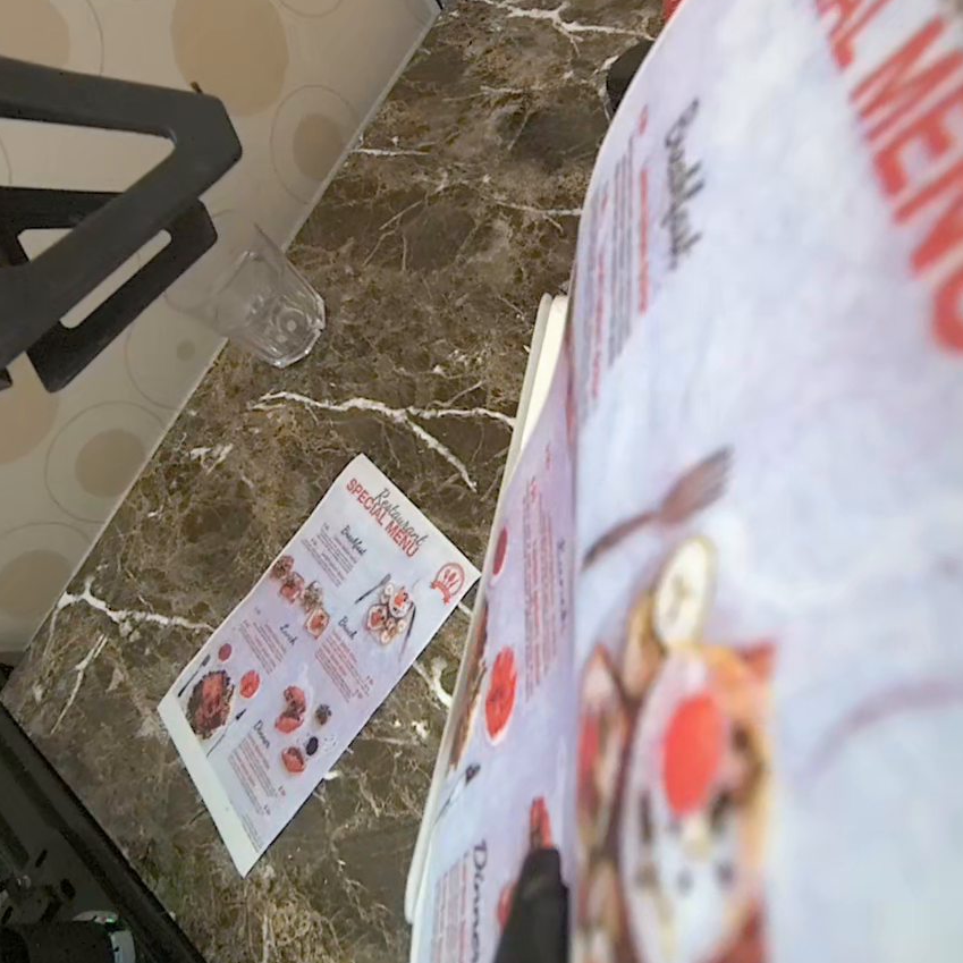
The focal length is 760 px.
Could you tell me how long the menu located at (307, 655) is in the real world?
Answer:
around 21.1 cm
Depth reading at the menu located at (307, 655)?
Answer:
It's about 48.3 cm away.
